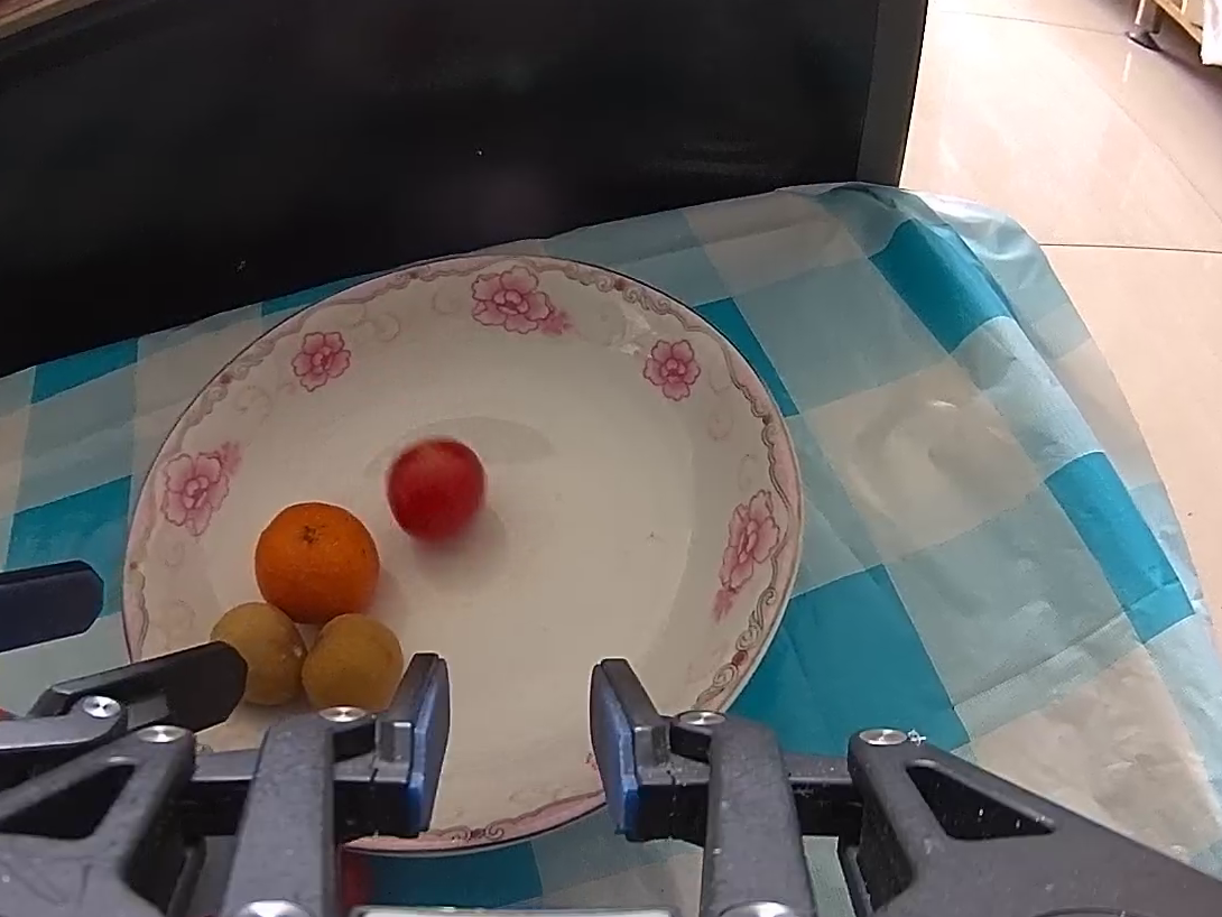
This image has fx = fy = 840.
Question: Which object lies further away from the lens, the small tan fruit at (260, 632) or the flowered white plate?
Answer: the flowered white plate

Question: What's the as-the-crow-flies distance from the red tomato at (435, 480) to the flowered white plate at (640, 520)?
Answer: 2.3 inches

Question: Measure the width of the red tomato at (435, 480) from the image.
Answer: 1.1 inches

